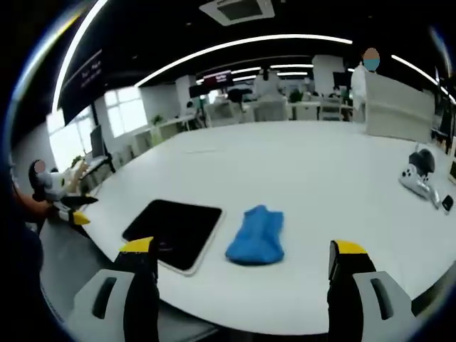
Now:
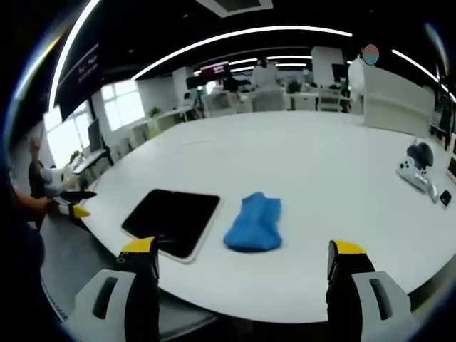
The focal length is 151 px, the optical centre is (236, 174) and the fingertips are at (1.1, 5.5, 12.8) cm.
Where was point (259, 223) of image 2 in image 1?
[261, 236]
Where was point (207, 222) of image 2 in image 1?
[209, 235]
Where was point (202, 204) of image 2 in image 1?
[204, 216]
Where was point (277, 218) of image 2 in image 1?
[279, 231]
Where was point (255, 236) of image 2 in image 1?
[257, 249]
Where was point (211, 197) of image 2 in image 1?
[214, 209]
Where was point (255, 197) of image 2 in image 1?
[258, 210]
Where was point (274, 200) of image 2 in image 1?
[277, 213]
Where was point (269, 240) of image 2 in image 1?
[271, 253]
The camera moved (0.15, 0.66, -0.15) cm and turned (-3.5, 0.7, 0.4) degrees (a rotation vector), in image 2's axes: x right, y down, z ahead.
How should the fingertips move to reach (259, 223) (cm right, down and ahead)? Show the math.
In image 1: (261, 236)
Lens distortion: small
Corrected for the turn = (261, 236) rotated by (3.5, -0.7, -0.4) degrees = (259, 225)
Parallax in y = 225 − 223 = 2 px, too small to triangulate
Depth by eye ≈ 22.0 cm
Right of the camera ≈ 3.5 cm
Down from the camera ≈ 7.5 cm
From the fingertips = (right, down, depth) − fingertips = (3.5, 7.5, 22.0) − (1.1, 5.5, 12.8) = (2.4, 2.0, 9.2) cm
Between the fingers? no
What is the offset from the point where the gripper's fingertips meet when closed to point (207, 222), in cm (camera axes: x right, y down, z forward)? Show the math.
In image 1: (209, 235)
Lens distortion: small
Corrected for the turn = (209, 235) rotated by (3.5, -0.7, -0.4) degrees = (208, 225)
Parallax in y = 225 − 222 = 3 px, too small to triangulate
Depth by eye ≈ 26.4 cm
Right of the camera ≈ -5.3 cm
Down from the camera ≈ 8.9 cm
From the fingertips = (right, down, depth) − fingertips = (-5.3, 8.9, 26.4) − (1.1, 5.5, 12.8) = (-6.4, 3.4, 13.6) cm
Between the fingers? no
